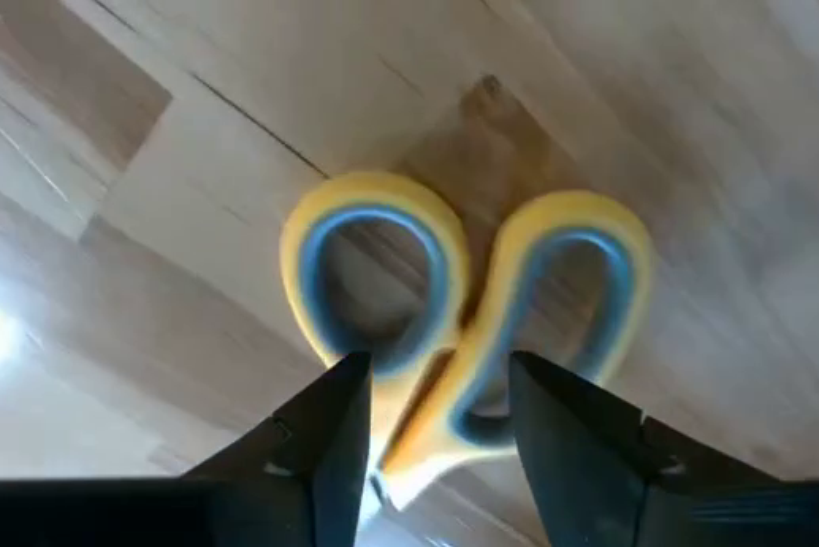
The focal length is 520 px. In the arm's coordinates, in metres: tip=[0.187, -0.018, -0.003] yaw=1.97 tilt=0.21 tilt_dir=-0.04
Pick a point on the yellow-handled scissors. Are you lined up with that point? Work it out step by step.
Yellow-handled scissors: pixel (447, 436)
Spot straight below the gripper: (450, 353)
Error right in the picture ≈ 0.000 m
Error up in the picture ≈ -0.024 m
Picture right, in the arm's axes = (cos(yaw), sin(yaw)) = (cos(1.97), sin(1.97)) = (-0.389, 0.921)
Picture up, in the arm's axes = (-sin(yaw), cos(yaw)) = (-0.921, -0.389)
Move = error right · picture right + error up · picture up = 0.000 · (-0.389, 0.921) + (-0.024) · (-0.921, -0.389) = (0.022, 0.009) m
Goal = tip + move = (0.187, -0.018) + (0.022, 0.009) = (0.209, -0.009) m
Length of the move = √(0.022² + 0.009²) = 0.024 m
Lined up (within 0.02 m)? 0.024 ≥ 0.02, so no
